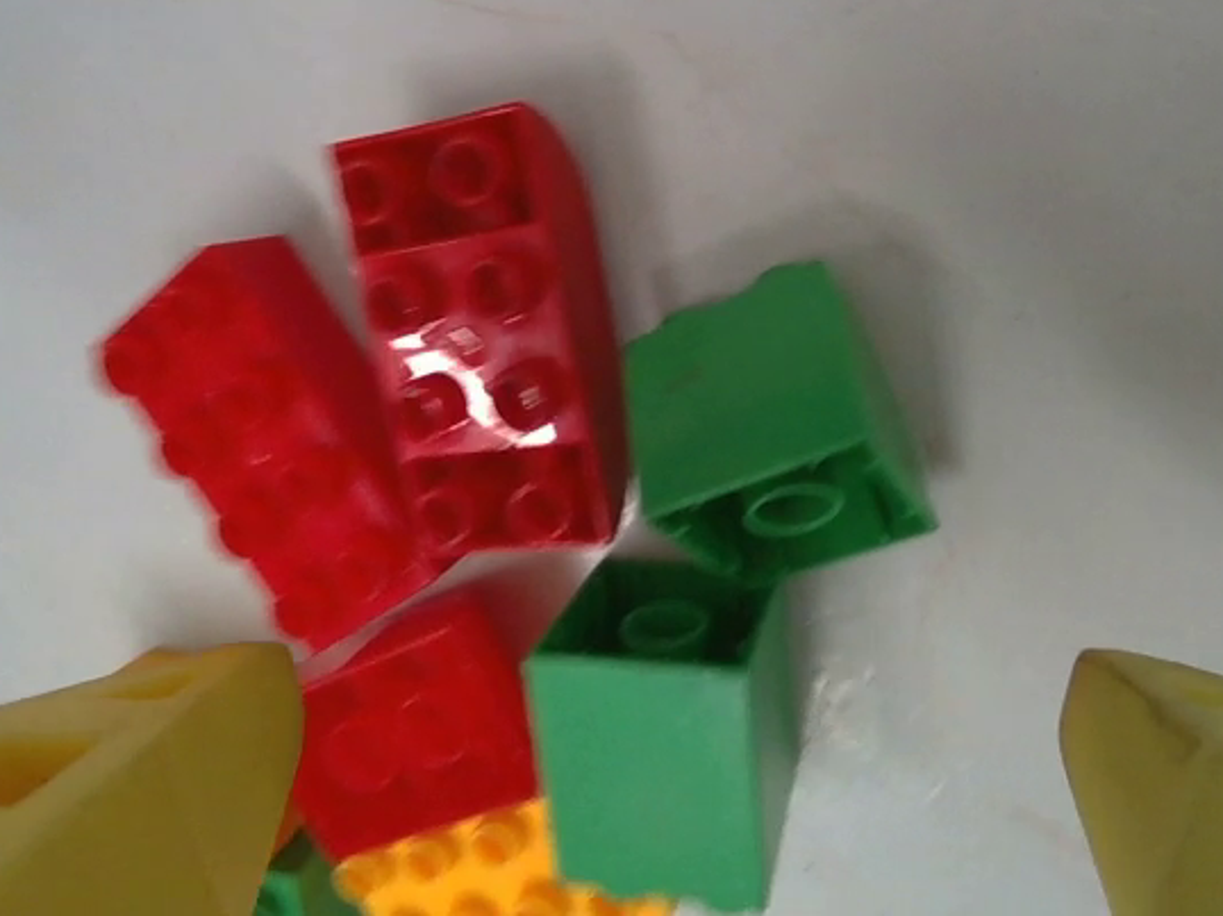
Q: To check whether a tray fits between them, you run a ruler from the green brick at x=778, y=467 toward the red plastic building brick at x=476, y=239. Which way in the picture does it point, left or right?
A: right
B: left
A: B
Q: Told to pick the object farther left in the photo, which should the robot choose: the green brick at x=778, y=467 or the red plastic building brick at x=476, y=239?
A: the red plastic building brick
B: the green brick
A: A
